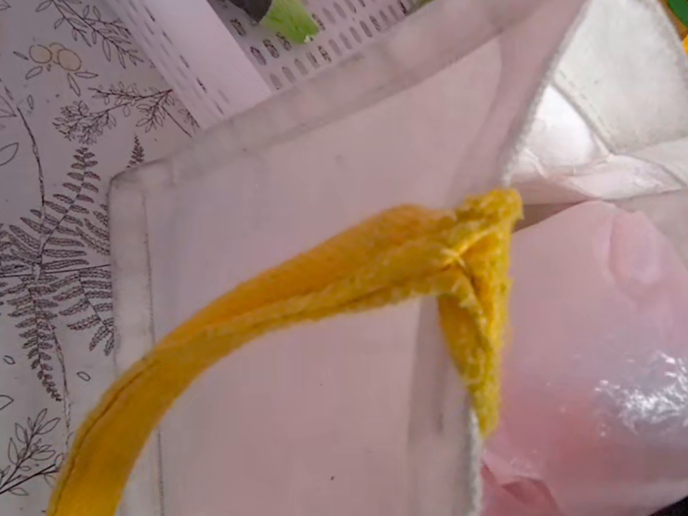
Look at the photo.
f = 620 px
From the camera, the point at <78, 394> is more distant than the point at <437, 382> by 182 mm.
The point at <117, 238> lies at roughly 290 mm from the camera.
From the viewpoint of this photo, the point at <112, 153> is 300 mm away.
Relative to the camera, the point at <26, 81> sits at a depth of 291 mm.
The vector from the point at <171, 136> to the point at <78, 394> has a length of 115 mm.
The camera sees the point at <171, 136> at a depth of 313 mm.
